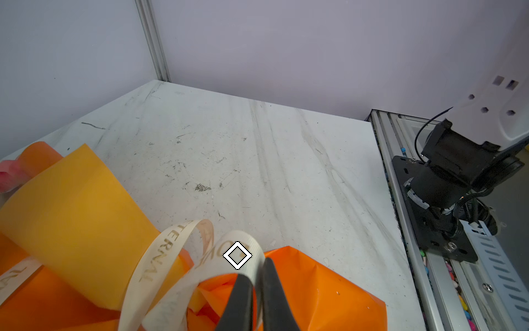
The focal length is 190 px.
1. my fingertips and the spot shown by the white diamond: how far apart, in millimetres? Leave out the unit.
13
